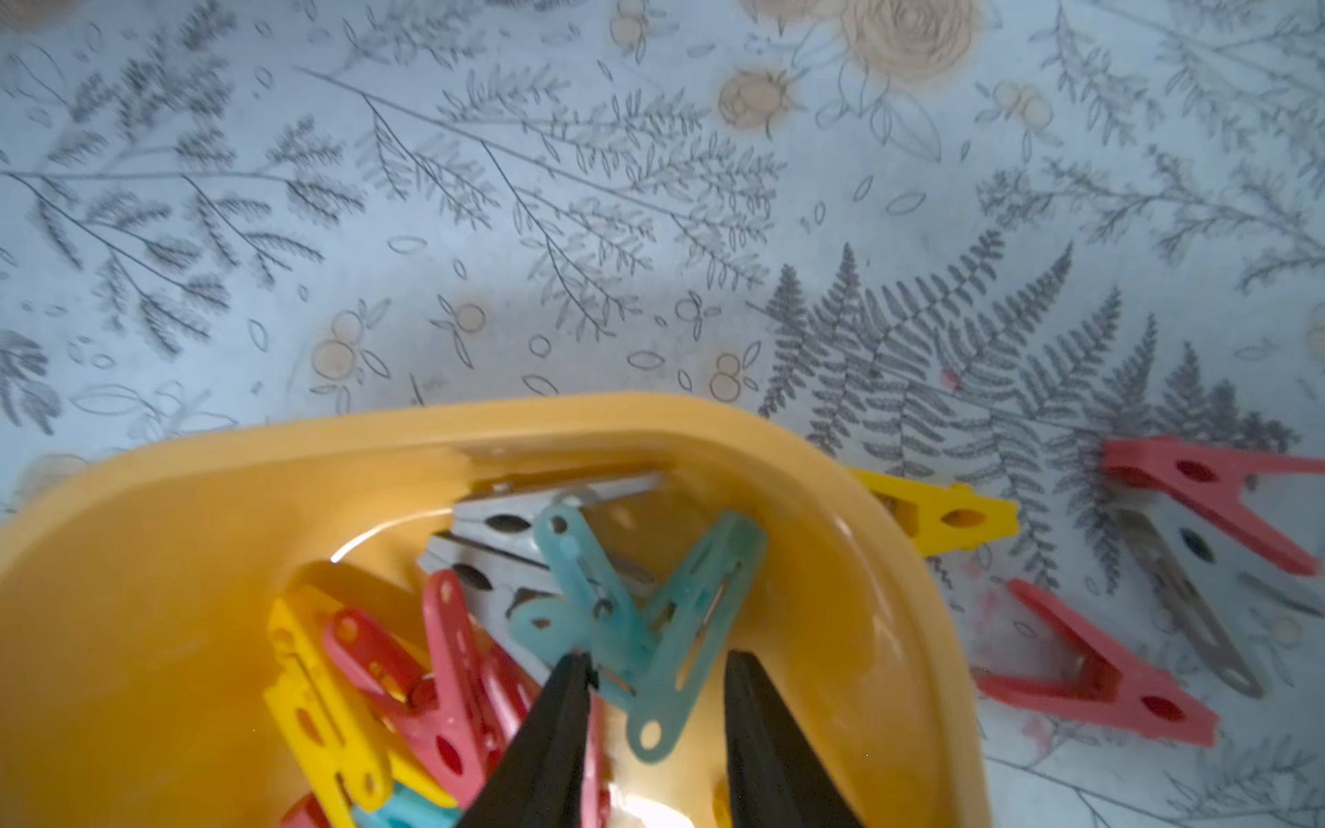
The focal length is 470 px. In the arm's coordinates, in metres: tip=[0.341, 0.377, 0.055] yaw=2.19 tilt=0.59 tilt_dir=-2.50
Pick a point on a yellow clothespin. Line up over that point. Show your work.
Yellow clothespin: at (945, 519)
Spot straight below the gripper: (658, 658)
Offset right in the picture ≈ 0.077 m
Offset up in the picture ≈ 0.029 m
Picture right, in the arm's axes = (cos(yaw), sin(yaw)) = (cos(2.19), sin(2.19)) = (-0.580, 0.814)
Picture up, in the arm's axes = (-sin(yaw), cos(yaw)) = (-0.814, -0.580)
Move = offset right × picture right + offset up × picture up = 0.077 × (-0.580, 0.814) + 0.029 × (-0.814, -0.580) = (-0.068, 0.046) m
New position = tip + move = (0.341, 0.377) + (-0.068, 0.046) = (0.273, 0.423) m
Length of the move = √((-0.068)² + 0.046²) = 0.082 m
Lined up to begin with (within 0.02 m)? 0.082 ≥ 0.02, so no
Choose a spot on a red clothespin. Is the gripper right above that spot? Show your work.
Red clothespin: at (1125, 694)
Spot straight below the gripper: (658, 658)
Offset right in the picture ≈ 0.120 m
Offset up in the picture ≈ -0.011 m
Picture right, in the arm's axes = (cos(yaw), sin(yaw)) = (cos(2.19), sin(2.19)) = (-0.580, 0.814)
Picture up, in the arm's axes = (-sin(yaw), cos(yaw)) = (-0.814, -0.580)
Move = offset right × picture right + offset up × picture up = 0.120 × (-0.580, 0.814) + (-0.011) × (-0.814, -0.580) = (-0.061, 0.104) m
New position = tip + move = (0.341, 0.377) + (-0.061, 0.104) = (0.280, 0.481) m
Length of the move = √((-0.061)² + 0.104²) = 0.121 m
Lined up (within 0.02 m)? 0.121 ≥ 0.02, so no
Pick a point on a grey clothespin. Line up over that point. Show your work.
Grey clothespin: at (1203, 567)
Spot straight below the gripper: (658, 658)
Offset right in the picture ≈ 0.142 m
Offset up in the picture ≈ 0.018 m
Picture right, in the arm's axes = (cos(yaw), sin(yaw)) = (cos(2.19), sin(2.19)) = (-0.580, 0.814)
Picture up, in the arm's axes = (-sin(yaw), cos(yaw)) = (-0.814, -0.580)
Move = offset right × picture right + offset up × picture up = 0.142 × (-0.580, 0.814) + 0.018 × (-0.814, -0.580) = (-0.097, 0.105) m
New position = tip + move = (0.341, 0.377) + (-0.097, 0.105) = (0.244, 0.482) m
Length of the move = √((-0.097)² + 0.105²) = 0.143 m
Lined up to begin with (within 0.02 m)? 0.143 ≥ 0.02, so no
